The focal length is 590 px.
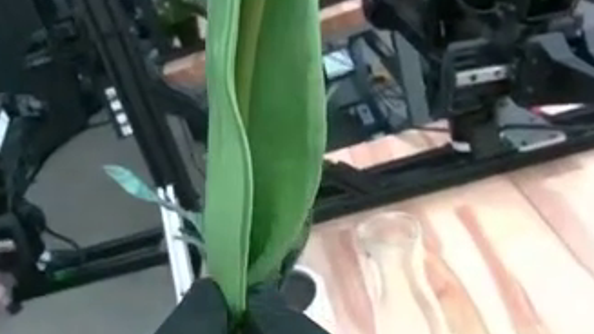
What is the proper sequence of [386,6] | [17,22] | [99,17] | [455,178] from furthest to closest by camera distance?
[17,22]
[386,6]
[455,178]
[99,17]

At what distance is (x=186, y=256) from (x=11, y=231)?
0.219m

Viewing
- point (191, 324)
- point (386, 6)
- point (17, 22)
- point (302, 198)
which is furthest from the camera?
point (17, 22)

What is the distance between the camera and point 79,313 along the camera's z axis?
86.27 inches

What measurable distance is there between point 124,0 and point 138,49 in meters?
0.053

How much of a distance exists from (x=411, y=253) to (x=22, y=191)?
49.4 centimetres

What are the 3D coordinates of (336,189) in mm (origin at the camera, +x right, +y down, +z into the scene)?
(46, 29, 756)

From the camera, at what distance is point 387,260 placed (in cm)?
64.5

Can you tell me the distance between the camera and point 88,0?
0.611 meters

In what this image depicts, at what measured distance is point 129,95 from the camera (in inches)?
25.69

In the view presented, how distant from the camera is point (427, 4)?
65.4cm

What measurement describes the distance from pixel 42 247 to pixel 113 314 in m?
1.473

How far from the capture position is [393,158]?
823 millimetres

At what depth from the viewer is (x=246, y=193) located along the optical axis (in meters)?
0.098

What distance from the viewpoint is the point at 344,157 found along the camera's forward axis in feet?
2.874

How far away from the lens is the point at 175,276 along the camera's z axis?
2.152 feet

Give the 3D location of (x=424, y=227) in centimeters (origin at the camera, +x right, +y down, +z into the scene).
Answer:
(13.5, 6.8, 67.9)

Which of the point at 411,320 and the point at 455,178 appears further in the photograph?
the point at 455,178

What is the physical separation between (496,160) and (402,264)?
0.188m

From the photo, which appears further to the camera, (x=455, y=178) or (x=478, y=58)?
(x=455, y=178)

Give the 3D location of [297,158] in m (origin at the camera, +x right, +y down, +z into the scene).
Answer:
(0.000, -0.001, 0.112)

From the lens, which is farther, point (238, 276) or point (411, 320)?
point (411, 320)

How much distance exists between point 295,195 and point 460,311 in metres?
0.480
